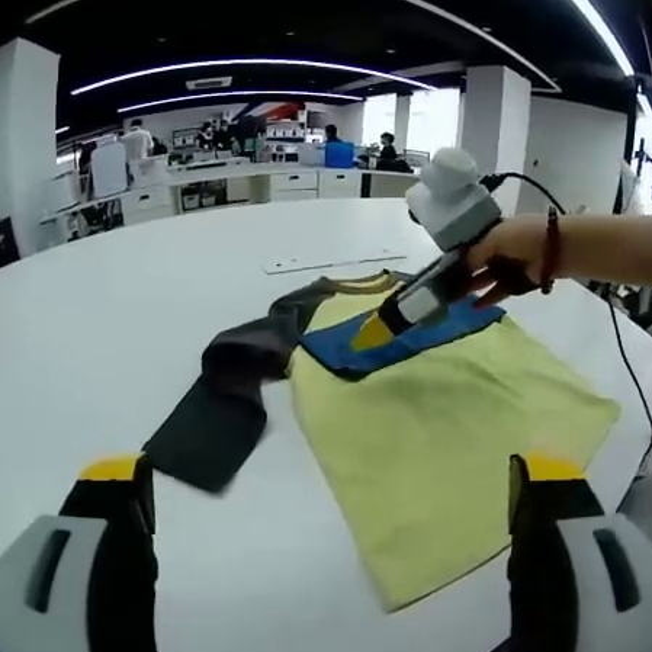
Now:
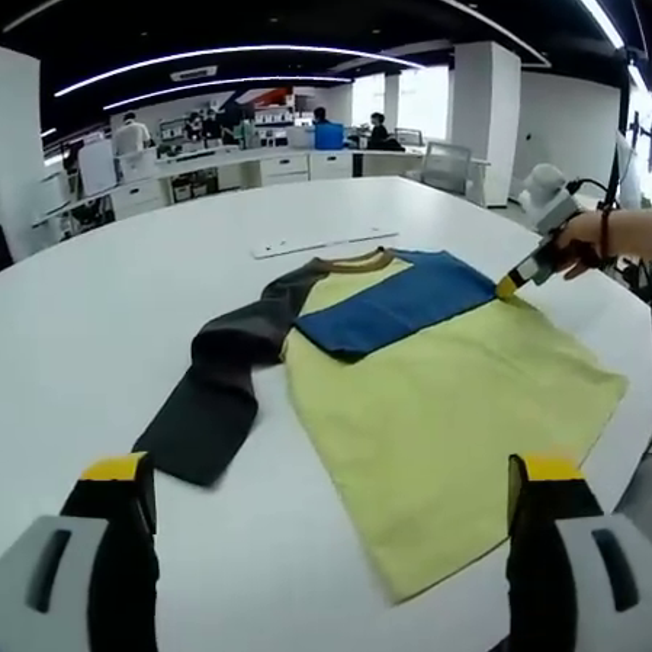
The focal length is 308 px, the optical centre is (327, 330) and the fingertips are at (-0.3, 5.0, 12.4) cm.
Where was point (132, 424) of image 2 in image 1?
[140, 428]
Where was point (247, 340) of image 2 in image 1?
[256, 353]
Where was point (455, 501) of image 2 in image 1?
[451, 515]
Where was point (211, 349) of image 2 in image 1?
[221, 360]
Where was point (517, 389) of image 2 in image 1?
[514, 412]
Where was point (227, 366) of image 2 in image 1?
[236, 378]
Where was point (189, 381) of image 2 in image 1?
[199, 390]
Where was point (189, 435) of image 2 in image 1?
[197, 442]
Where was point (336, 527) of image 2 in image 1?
[335, 537]
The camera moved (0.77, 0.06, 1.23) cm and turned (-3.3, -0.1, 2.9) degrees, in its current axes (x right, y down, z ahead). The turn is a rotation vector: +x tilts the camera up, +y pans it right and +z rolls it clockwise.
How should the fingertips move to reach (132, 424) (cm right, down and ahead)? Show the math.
Match in image 1: (140, 428)
Lens distortion: too large to triangulate
Estimated depth ≈ 24.1 cm
Right of the camera ≈ -18.7 cm
Down from the camera ≈ 9.0 cm
From the fingertips = (right, down, depth) - fingertips = (-18.7, 9.0, 24.1) - (-0.3, 5.0, 12.4) = (-18.4, 4.0, 11.7) cm
Between the fingers? no
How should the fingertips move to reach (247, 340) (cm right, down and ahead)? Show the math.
Match in image 1: (256, 353)
Lens distortion: small
With the camera's turn undone = (256, 353) rotated by (3.3, 0.1, -2.9) degrees = (258, 339)
Disparity in x = 258 - 247 = 11 px
Pixels from centre = 258 - 327 = -69 px
Depth = (focal length * move right - pixels from centre * move ahead) / disparity = (308 * 0.77 - (-69) * 1.23) / 11 = (237.16 - (-84.87)) / 11 = 322.03 / 11 = 29.3 cm
Right of the camera ≈ -7.8 cm
Down from the camera ≈ 1.0 cm
From the fingertips = (right, down, depth) - fingertips = (-7.8, 1.0, 29.3) - (-0.3, 5.0, 12.4) = (-7.5, -4.0, 16.9) cm
Between the fingers? no
